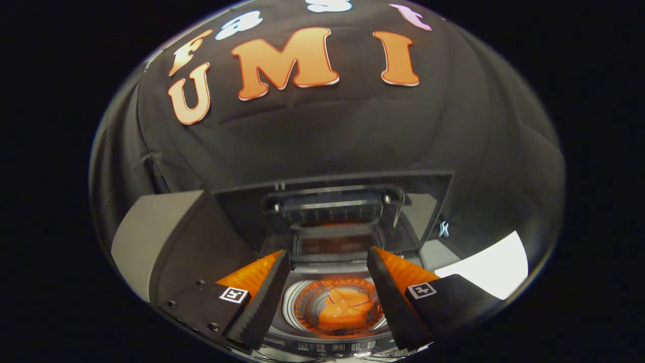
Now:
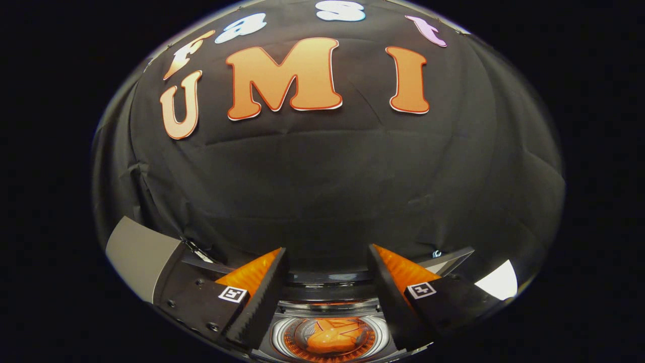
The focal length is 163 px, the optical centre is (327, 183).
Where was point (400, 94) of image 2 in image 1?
[390, 69]
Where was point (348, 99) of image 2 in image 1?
[344, 75]
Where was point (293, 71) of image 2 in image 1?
[293, 56]
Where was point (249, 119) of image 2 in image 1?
[258, 98]
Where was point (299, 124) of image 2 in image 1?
[302, 98]
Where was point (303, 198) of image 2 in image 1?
[311, 164]
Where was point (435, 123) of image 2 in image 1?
[426, 93]
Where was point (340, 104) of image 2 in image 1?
[337, 79]
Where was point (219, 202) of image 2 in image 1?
[233, 176]
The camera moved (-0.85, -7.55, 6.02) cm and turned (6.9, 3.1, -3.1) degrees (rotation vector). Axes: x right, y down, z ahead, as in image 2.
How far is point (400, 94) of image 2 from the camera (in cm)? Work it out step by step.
In image 1: (390, 69)
Lens distortion: too large to triangulate
Estimated depth ~ 40.6 cm
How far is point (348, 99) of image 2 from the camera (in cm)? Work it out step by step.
In image 1: (344, 75)
Lens distortion: too large to triangulate
Estimated depth ~ 42.0 cm
